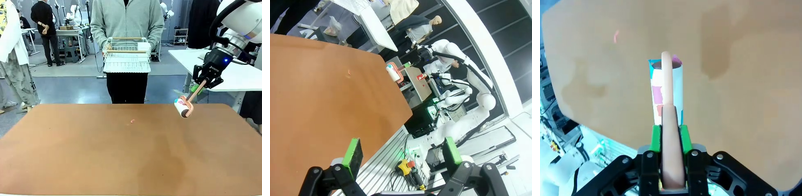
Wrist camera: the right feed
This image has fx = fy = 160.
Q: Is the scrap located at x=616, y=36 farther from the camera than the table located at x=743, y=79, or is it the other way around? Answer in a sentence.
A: Of the two, the scrap located at x=616, y=36 and the table located at x=743, y=79, the farther is the scrap.
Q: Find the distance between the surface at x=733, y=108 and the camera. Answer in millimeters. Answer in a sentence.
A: The surface at x=733, y=108 is at a depth of 337 millimeters.
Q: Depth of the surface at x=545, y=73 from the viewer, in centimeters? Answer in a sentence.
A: In camera coordinates, the surface at x=545, y=73 has a depth of 157.9 centimeters.
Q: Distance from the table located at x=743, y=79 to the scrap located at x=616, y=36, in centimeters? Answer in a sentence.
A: Between the scrap located at x=616, y=36 and the table located at x=743, y=79, the distance is 34.3 centimeters.
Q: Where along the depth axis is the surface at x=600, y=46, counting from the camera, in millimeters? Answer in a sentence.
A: Looking through the camera, the surface at x=600, y=46 is about 445 millimeters away.
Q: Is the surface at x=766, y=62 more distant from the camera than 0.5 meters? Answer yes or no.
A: no
